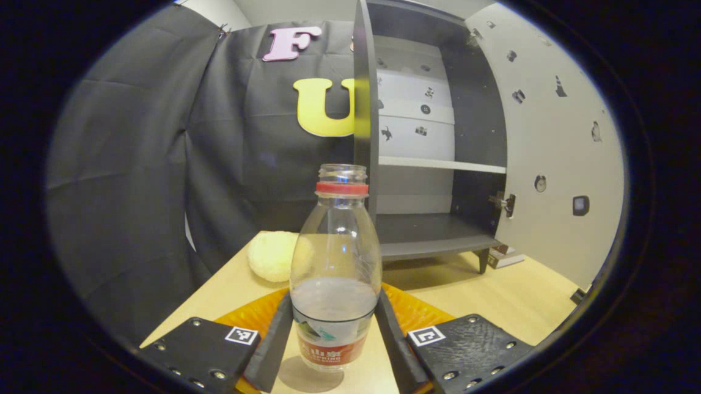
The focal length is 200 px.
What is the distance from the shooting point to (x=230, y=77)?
63.8cm

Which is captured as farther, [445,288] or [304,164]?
[304,164]

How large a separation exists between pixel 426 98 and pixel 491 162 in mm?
366

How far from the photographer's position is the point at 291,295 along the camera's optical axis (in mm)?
109

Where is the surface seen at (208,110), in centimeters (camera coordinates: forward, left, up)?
(63.3, 64.3, 45.0)

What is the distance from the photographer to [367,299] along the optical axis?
10.5cm

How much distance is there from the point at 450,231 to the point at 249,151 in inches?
31.04

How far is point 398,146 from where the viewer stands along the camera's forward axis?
0.64 meters

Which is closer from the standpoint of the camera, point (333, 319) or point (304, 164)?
point (333, 319)

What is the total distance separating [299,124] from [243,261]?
0.60m

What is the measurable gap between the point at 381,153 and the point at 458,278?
1.685 ft

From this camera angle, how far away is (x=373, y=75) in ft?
1.00

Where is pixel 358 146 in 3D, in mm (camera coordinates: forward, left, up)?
(519, -23, 156)

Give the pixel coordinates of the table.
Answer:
(495,300)

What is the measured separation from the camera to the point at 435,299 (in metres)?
0.38

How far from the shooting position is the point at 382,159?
354 millimetres

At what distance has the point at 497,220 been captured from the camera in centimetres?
41.2

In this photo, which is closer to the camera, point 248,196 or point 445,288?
point 445,288
